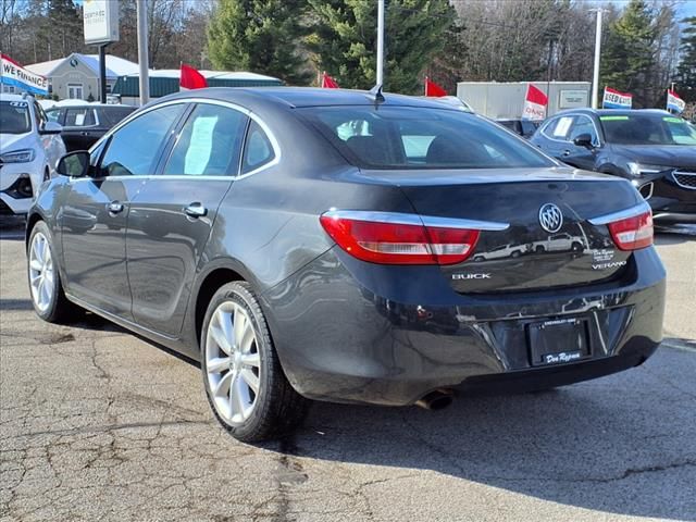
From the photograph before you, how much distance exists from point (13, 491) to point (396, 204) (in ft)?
6.21

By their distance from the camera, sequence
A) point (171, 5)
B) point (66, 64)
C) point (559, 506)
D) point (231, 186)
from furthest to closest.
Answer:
point (171, 5)
point (66, 64)
point (231, 186)
point (559, 506)

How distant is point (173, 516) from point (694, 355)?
3651mm

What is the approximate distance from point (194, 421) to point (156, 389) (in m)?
0.53

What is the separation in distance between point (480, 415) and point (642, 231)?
123cm

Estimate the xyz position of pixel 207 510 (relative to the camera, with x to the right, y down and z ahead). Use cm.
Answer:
(-53, 95, 295)

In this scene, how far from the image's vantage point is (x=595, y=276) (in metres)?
3.28

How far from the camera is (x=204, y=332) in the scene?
147 inches

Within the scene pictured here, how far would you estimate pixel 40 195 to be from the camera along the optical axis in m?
5.70

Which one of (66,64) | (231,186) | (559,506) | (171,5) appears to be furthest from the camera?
(171,5)

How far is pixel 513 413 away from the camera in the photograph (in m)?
4.01

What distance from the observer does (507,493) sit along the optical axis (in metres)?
3.12

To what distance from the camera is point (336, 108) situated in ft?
12.9

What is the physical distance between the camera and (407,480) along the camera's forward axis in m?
3.22

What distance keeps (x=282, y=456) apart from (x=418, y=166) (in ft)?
4.73

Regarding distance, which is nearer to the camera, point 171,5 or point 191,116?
point 191,116

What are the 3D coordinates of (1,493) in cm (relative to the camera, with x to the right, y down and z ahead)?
(-137, 92, 307)

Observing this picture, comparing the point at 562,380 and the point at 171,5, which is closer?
the point at 562,380

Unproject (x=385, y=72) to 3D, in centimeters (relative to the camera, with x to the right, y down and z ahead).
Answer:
(196, -987, 4059)

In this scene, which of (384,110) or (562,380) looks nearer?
(562,380)

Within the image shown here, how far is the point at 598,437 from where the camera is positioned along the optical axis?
3701 millimetres

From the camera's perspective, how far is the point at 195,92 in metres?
4.38

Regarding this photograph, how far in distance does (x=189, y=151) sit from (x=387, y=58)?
38.4 metres
